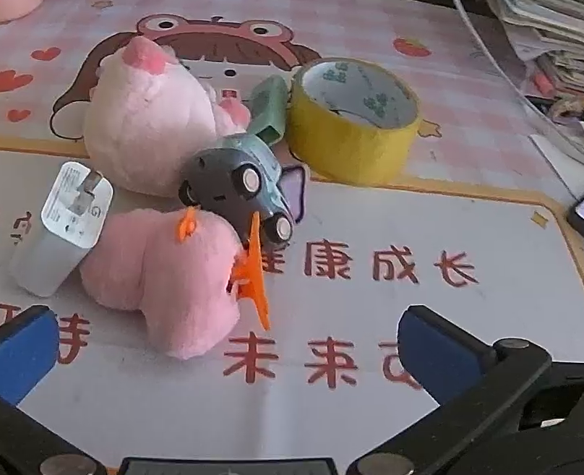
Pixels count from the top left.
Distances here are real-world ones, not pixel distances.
Q: Give an estimate of the distance between pixel (237, 109) and pixel (349, 103).
A: About 12.7 cm.
Q: Pick the farther one: pixel (447, 114) or pixel (199, 246).
A: The more distant is pixel (447, 114).
Q: distance from pixel (110, 437) to pixel (196, 120)?
A: Roughly 15.6 cm.
Q: what is distance of pixel (196, 120) to the camera
A: The depth is 26.2 cm.
Q: From the camera, how far is pixel (454, 258)?
A: Close to 30.4 cm.
Q: depth from camera for pixel (237, 109)
A: The camera is 28.2 cm from pixel (237, 109).
